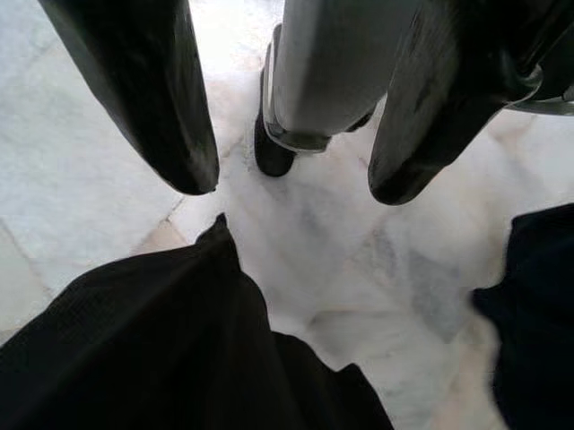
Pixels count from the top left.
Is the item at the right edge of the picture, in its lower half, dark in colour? Yes, the item there is dark in colour.
How far back from the lens is the surface at [401, 194]? Reply in plain English. That's 0.091 meters.
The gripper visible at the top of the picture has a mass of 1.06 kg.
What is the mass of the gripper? 1.06 kg
How far from the camera would you say the floor at [80, 206] is? Reply in plain English. The camera is 0.593 meters from the floor at [80, 206].
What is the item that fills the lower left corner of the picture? A piece of black fabric
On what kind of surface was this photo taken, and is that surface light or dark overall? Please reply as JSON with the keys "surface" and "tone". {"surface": "marble-like tiled floor", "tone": "light"}
